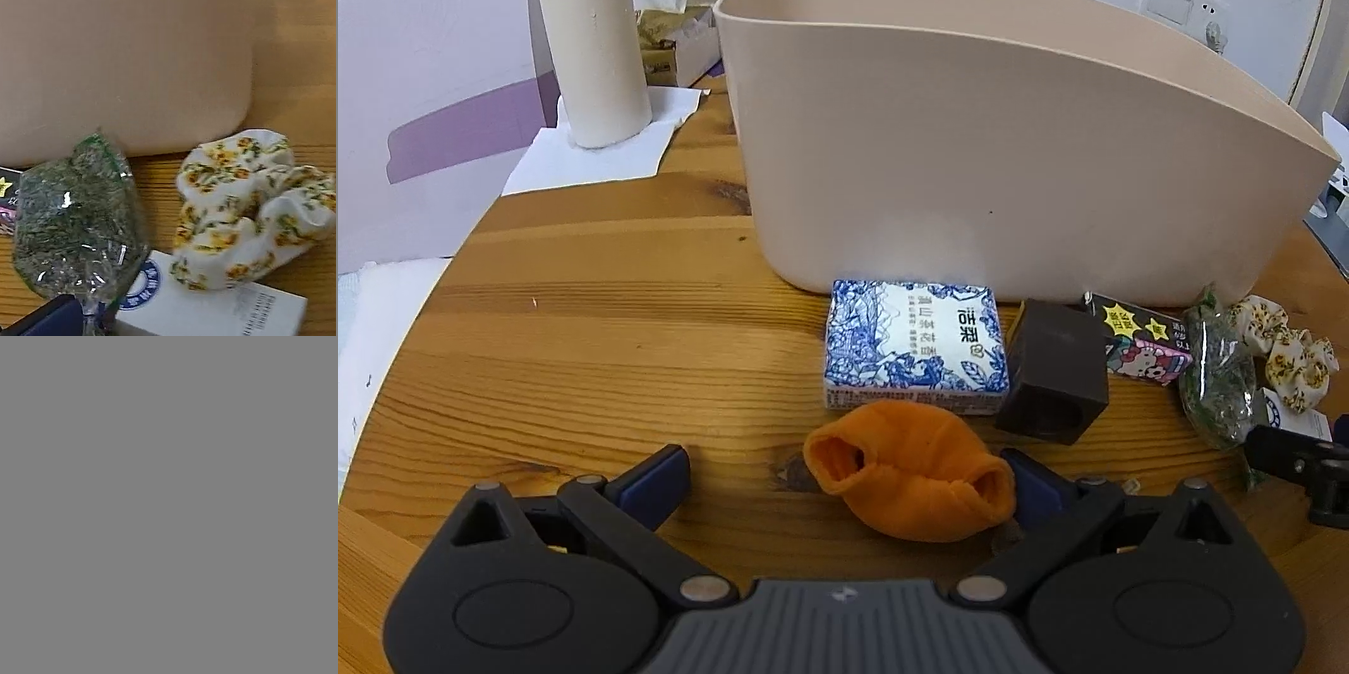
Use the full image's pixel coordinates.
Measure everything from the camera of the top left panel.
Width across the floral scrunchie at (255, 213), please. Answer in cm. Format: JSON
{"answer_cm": 6.0}
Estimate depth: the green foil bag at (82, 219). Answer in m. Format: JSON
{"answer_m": 0.159}
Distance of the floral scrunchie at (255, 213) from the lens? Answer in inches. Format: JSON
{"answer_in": 6.1}
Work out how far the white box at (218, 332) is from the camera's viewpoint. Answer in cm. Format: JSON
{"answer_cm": 14.1}
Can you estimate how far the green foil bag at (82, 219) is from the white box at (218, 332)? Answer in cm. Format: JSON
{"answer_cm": 6.4}
